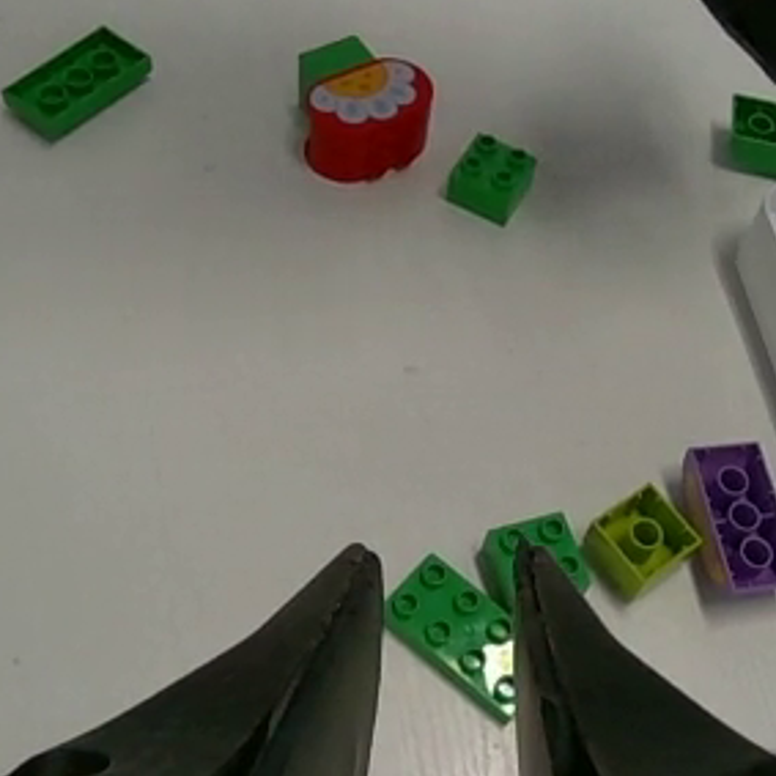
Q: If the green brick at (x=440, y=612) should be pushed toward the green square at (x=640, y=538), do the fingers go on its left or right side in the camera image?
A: left
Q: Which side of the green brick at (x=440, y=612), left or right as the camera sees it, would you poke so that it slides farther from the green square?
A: right
